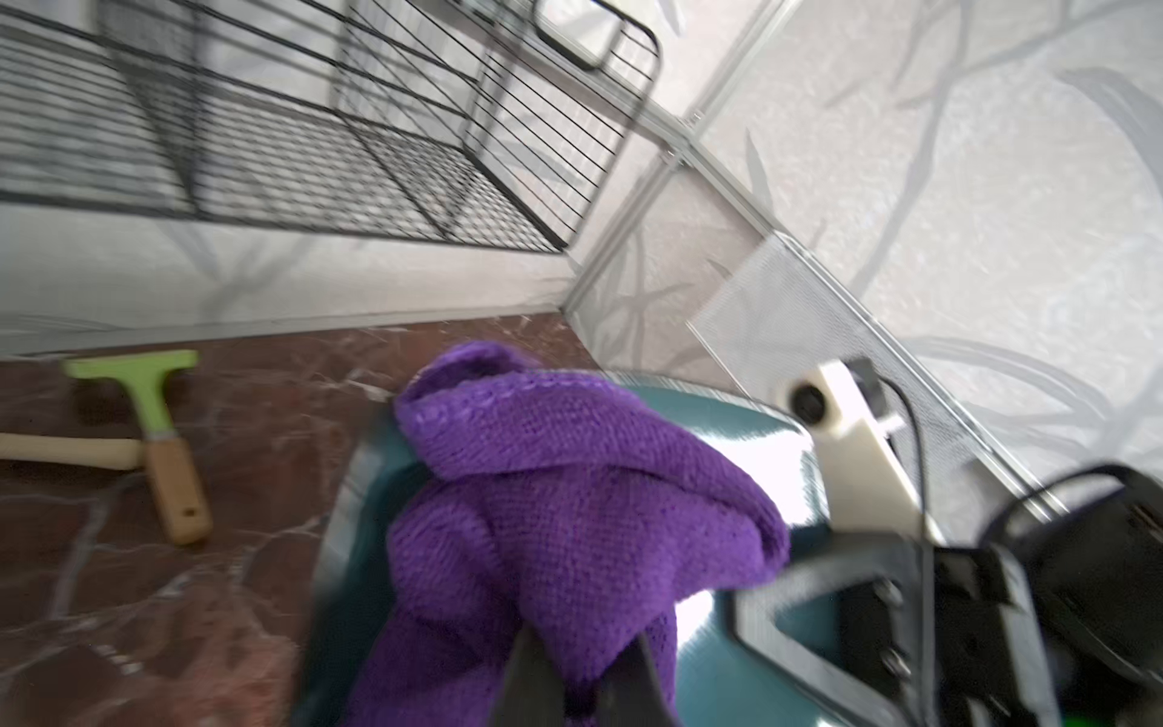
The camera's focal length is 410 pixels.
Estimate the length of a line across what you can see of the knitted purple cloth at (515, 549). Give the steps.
Physical size ≈ 7.1 cm
Opposite edges: (391, 530), (742, 586)
Apparent size = sqrt((742 - 391)^2 + (586 - 530)^2) = 355 px
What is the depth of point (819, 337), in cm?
63.5
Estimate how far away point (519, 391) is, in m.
0.084
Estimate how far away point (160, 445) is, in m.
0.324
